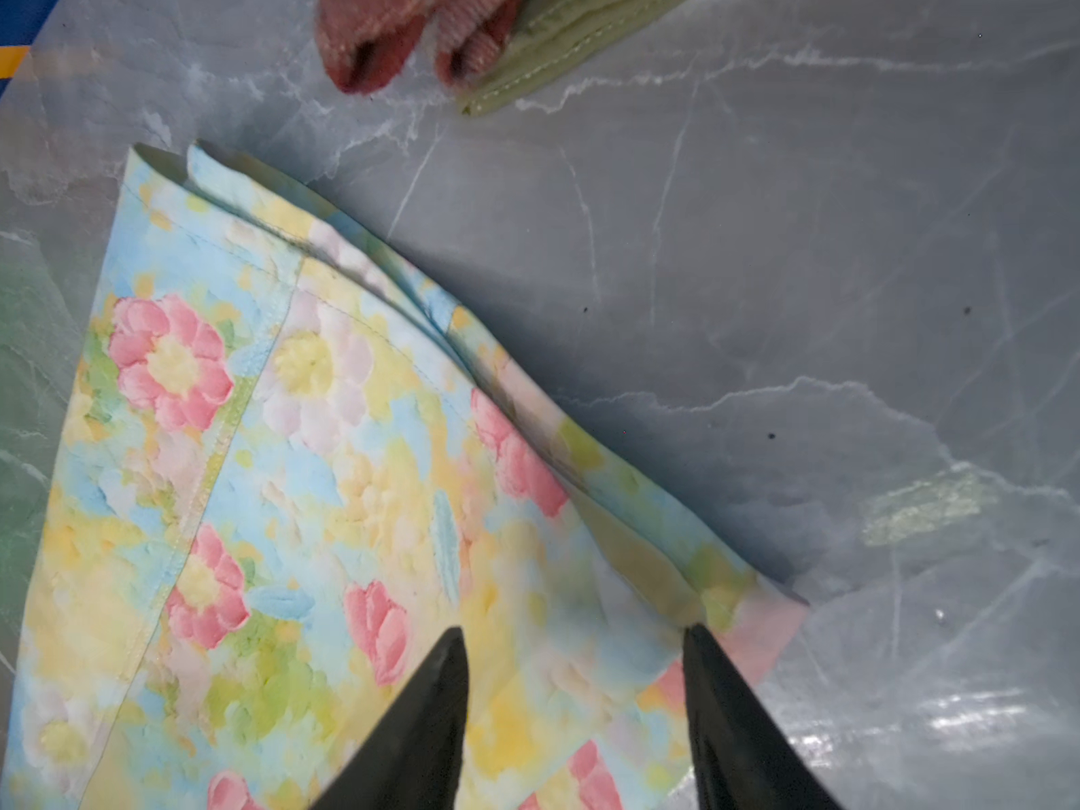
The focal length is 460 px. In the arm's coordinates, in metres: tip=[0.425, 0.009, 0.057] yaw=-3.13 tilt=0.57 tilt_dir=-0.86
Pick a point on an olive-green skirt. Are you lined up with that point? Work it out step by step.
Olive-green skirt: pixel (560, 36)
Where the gripper would land: (626, 566)
Offset right in the picture ≈ -0.016 m
Offset up in the picture ≈ 0.141 m
Picture right, in the arm's axes = (cos(yaw), sin(yaw)) = (cos(-3.13), sin(-3.13)) = (-1.000, -0.012)
Picture up, in the arm's axes = (-sin(yaw), cos(yaw)) = (0.012, -1.000)
Move = offset right · picture right + offset up · picture up = -0.016 · (-1.000, -0.012) + 0.141 · (0.012, -1.000) = (0.018, -0.141) m
New position = tip + move = (0.425, 0.009) + (0.018, -0.141) = (0.443, -0.132) m
Distance to move = √(0.018² + (-0.141)²) = 0.142 m
Lined up (within 0.02 m)? 0.142 ≥ 0.02, so no
